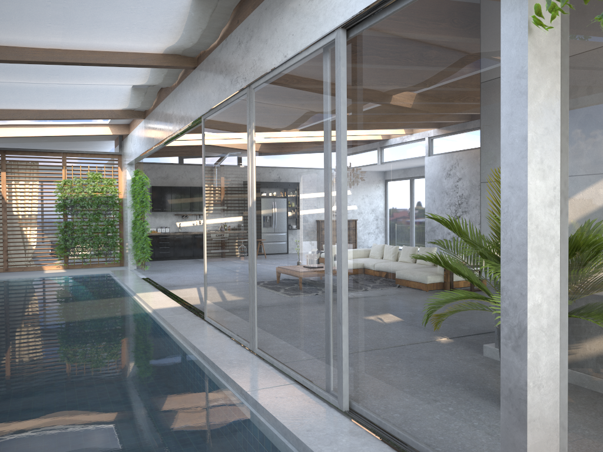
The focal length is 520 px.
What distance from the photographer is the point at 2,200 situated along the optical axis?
13.2m

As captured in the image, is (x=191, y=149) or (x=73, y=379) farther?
(x=191, y=149)

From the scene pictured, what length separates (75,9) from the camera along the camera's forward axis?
520 cm

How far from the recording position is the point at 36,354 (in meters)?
5.60

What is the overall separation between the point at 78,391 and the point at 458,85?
12.6 feet

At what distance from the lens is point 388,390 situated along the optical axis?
338 cm

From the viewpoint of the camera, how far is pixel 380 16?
133 inches

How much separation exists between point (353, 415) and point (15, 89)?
7914mm

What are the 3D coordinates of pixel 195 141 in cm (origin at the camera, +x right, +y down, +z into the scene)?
(-282, -224, 1385)

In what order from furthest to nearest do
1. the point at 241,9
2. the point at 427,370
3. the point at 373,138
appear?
the point at 241,9
the point at 373,138
the point at 427,370

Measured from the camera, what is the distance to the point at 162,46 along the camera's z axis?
21.6ft

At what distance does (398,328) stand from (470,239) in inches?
33.8

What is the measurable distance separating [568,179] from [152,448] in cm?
288

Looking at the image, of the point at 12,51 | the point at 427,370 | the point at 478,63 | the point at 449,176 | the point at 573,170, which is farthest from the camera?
the point at 12,51

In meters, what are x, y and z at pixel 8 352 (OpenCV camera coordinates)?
(-3.20, 1.38, 5.70)

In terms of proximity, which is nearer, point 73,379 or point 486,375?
point 486,375

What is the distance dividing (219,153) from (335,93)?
2833 millimetres

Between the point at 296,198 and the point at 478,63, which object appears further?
the point at 296,198

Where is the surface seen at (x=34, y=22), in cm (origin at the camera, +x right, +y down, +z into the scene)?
(-273, -208, 533)

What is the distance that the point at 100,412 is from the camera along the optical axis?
3934mm

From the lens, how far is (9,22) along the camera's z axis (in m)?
5.29

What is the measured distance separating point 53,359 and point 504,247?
15.7ft

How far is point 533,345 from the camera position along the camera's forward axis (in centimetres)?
229
